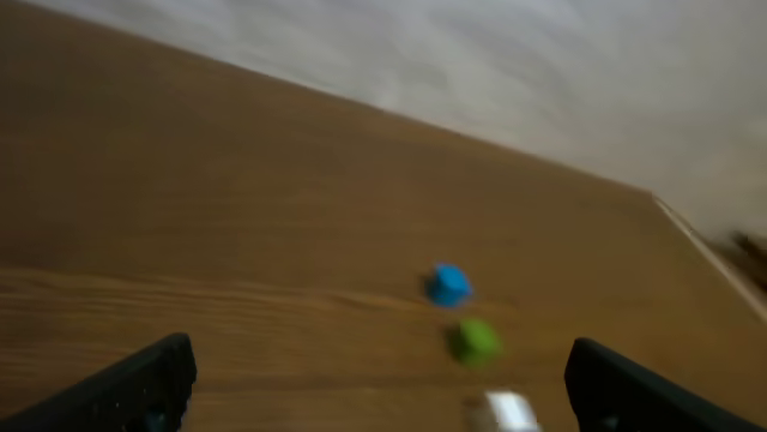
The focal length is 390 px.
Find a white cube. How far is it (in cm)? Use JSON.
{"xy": [513, 412], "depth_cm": 28.1}
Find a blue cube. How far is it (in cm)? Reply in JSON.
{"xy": [447, 285], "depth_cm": 35.4}
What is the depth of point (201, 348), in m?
0.248
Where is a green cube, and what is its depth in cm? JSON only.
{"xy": [476, 342], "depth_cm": 31.3}
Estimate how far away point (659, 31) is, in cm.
65.7
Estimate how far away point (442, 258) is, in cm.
42.4
